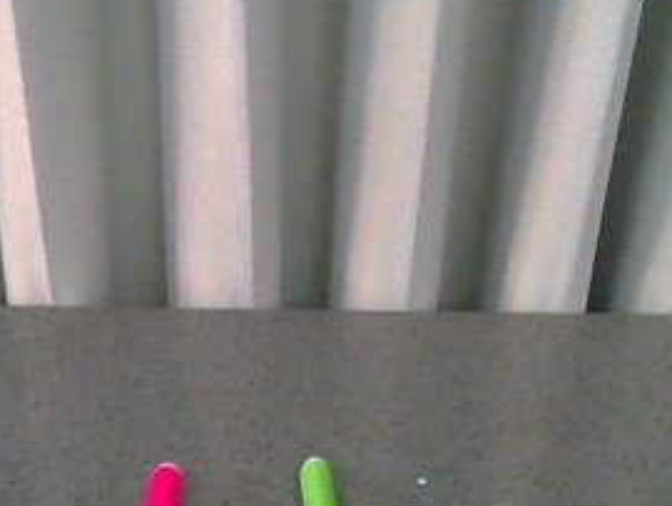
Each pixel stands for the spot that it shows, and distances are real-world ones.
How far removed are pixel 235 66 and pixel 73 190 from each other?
138 mm

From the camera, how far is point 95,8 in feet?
1.918

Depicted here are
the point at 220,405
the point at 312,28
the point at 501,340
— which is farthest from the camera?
the point at 501,340

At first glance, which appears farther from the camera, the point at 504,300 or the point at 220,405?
the point at 504,300

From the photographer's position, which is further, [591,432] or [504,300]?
[504,300]

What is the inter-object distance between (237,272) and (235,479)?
0.591ft

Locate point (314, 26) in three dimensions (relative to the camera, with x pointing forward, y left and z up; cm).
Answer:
(60.6, 1.4, 13.7)

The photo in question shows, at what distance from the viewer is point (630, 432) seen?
1.862 feet

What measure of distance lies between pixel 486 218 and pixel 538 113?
0.091 meters

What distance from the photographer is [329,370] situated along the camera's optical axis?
60.4cm

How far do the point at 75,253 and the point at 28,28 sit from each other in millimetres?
158

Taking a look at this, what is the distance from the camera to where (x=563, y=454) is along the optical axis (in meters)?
0.543

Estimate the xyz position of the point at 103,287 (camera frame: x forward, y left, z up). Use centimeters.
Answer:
(67.7, 16.2, -2.4)

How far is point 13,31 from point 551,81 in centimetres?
31.3

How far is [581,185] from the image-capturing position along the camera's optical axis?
0.627 meters

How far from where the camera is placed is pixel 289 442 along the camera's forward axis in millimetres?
536

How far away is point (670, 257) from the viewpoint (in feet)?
2.191

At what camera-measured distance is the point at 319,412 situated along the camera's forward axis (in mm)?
562

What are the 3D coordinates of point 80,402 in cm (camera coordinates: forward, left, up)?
(55.7, 14.7, -8.6)

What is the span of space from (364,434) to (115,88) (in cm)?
26.5

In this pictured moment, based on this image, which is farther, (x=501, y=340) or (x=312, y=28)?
(x=501, y=340)

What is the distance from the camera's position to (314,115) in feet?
2.086

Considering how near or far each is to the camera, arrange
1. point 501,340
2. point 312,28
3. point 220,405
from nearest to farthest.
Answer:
point 220,405 → point 312,28 → point 501,340
